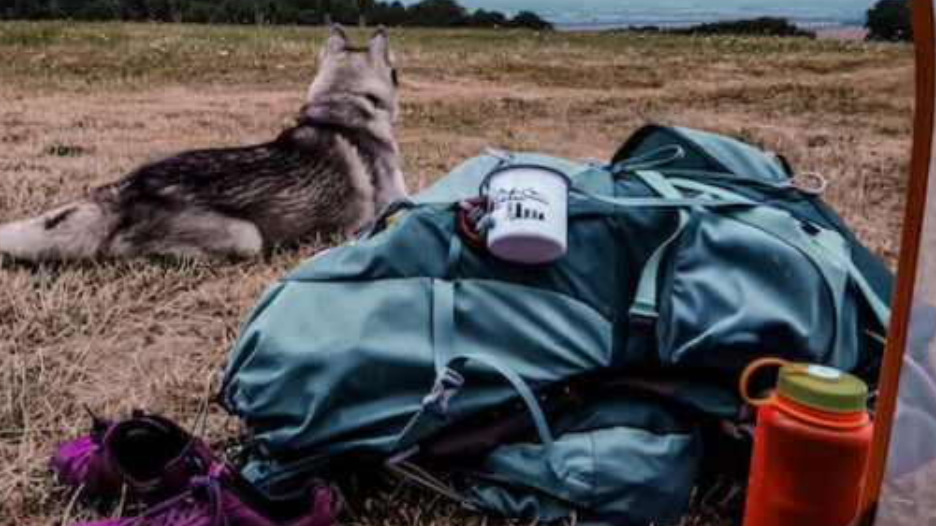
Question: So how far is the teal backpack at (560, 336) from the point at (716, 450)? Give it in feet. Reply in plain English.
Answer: My estimate is 0.6 feet.

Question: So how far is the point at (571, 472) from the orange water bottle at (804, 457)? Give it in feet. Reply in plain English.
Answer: My estimate is 0.7 feet.

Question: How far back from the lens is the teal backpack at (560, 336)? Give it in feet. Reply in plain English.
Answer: I'd estimate 4.6 feet.

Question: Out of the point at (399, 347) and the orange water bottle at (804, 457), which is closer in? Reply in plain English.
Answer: The closer one is the orange water bottle at (804, 457).

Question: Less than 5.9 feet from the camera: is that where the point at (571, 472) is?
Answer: yes

